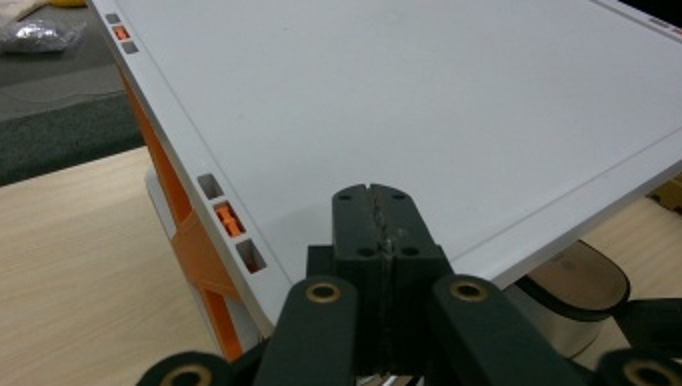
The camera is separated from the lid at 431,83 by 168mm.
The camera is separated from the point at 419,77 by 170mm.
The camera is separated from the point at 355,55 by 176mm.
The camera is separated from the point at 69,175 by 341mm.
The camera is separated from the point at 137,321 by 268mm.
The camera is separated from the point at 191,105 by 146mm.
